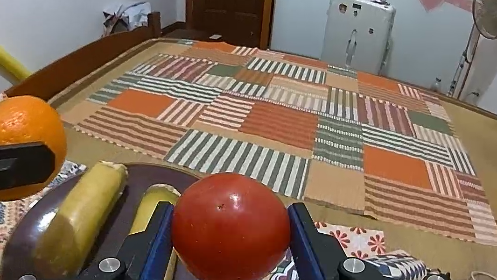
Left or right: in which direction does the patchwork cloth @ <362, 143> need to move to be horizontally centred, with the camera kept still?
(A) left
(B) right
A
Does the red tomato @ <230, 226> have a width larger than 2.2 in?
(A) No
(B) Yes
A
Choose right or left: where is the red tomato @ <230, 226> relative to the patchwork cloth @ <362, 143> in the photo?
(A) left
(B) right
A
Suppose the red tomato @ <230, 226> doesn't move. Would the patchwork cloth @ <362, 143> have to travel farther from the camera or closer to the camera to reach it?
(A) farther
(B) closer
B
